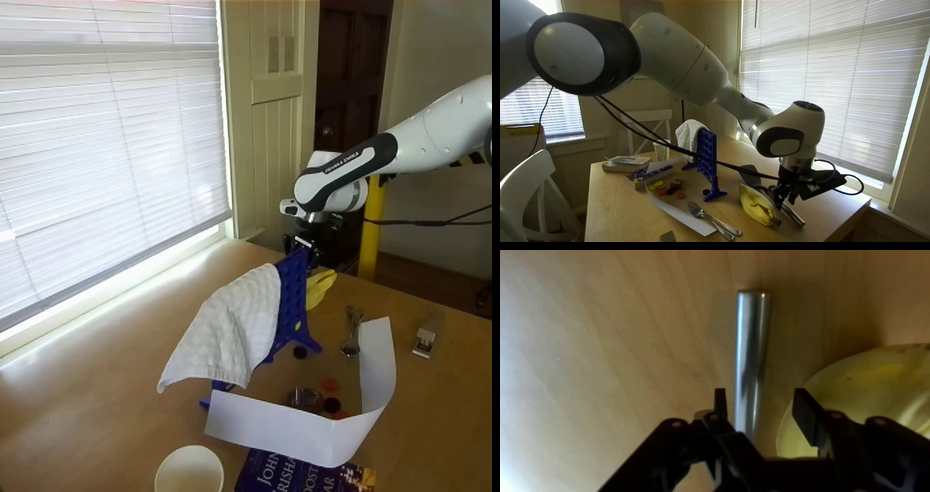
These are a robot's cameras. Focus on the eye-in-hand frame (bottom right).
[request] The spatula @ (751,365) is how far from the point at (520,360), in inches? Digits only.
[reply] 7.7
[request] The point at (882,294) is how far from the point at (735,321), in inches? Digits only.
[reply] 3.7
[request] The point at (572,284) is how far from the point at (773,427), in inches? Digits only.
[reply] 7.5
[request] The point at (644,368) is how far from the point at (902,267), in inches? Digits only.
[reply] 7.3
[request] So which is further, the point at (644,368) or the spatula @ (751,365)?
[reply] point at (644,368)
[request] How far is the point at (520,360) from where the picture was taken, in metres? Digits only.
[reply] 0.209
